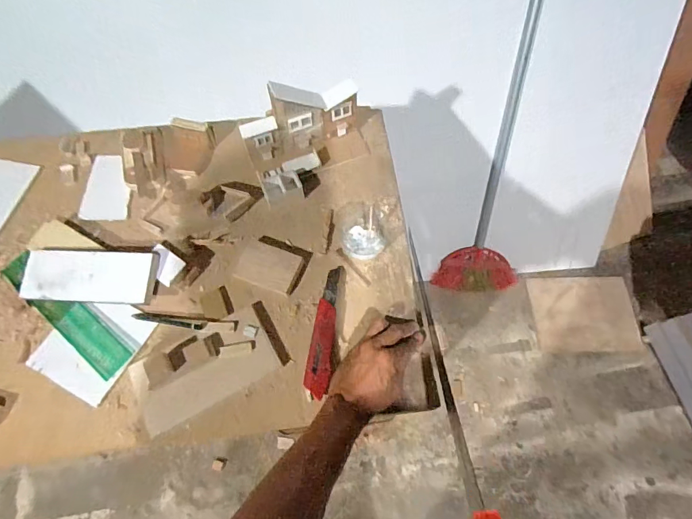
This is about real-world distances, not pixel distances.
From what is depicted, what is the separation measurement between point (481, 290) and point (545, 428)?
17.81 inches

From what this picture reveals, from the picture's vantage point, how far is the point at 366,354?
1.646ft

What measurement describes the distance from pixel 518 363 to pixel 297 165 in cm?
101.0

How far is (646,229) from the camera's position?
1486mm

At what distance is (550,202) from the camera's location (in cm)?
138.7

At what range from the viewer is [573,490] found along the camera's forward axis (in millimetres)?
1162

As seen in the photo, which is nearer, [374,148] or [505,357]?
[374,148]

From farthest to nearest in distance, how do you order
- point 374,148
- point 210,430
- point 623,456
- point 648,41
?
point 623,456, point 648,41, point 374,148, point 210,430

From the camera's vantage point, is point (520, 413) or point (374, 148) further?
point (520, 413)

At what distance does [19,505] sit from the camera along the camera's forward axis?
1050 millimetres

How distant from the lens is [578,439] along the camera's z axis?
4.003 ft

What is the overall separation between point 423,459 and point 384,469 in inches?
4.53

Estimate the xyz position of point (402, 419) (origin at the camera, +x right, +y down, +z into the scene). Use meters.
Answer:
(0.164, 0.469, 1.194)

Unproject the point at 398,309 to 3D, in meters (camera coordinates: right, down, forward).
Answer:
(0.075, 0.071, 0.585)

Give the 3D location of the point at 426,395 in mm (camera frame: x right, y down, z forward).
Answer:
(106, 180, 538)

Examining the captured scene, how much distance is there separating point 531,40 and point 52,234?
109.7 centimetres

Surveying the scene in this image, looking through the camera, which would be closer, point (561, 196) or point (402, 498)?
point (402, 498)

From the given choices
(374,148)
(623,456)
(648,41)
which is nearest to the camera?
(374,148)

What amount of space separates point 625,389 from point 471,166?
840 millimetres

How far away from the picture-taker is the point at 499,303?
136.4cm

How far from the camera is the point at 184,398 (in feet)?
1.69

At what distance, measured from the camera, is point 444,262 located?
1349 mm

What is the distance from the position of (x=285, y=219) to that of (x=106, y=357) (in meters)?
0.31
